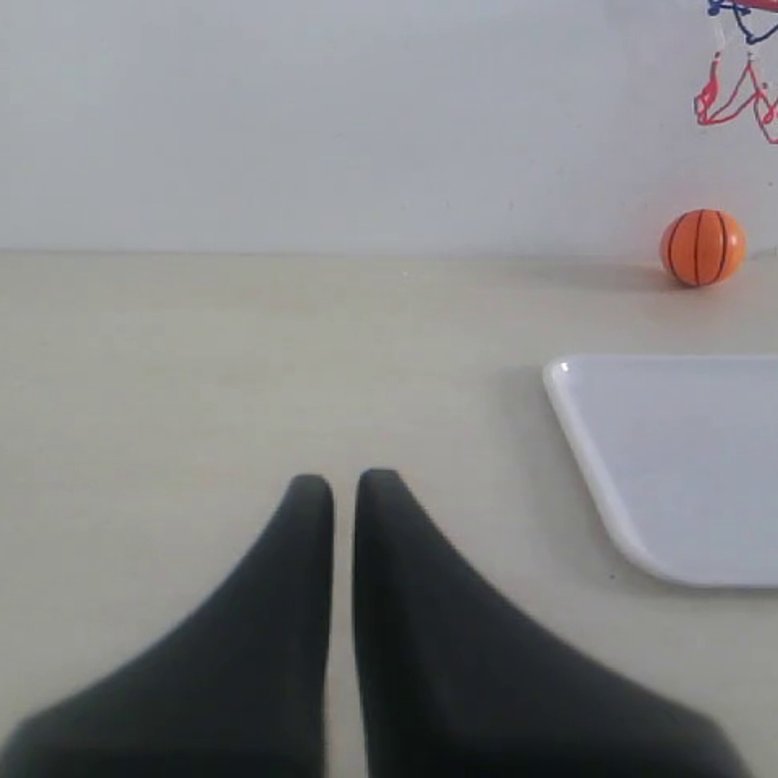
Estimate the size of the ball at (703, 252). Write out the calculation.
Actual size ≈ 6.0 cm
Edge pixels: (703, 209), (703, 286)
Size in the image = 286 - 209 = 77 px
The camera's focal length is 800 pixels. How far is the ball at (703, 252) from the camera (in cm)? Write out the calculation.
Distance from the camera = focal length · actual size / size in the image = 800 · 6.0 / 77 = 62.3 cm
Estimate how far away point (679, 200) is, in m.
0.678
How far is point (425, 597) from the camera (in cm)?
8.1
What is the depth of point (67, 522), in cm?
40.6
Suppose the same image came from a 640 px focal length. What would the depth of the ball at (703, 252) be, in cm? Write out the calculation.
Distance from the camera = focal length · actual size / size in the image = 640 · 6.0 / 77 = 49.9 cm
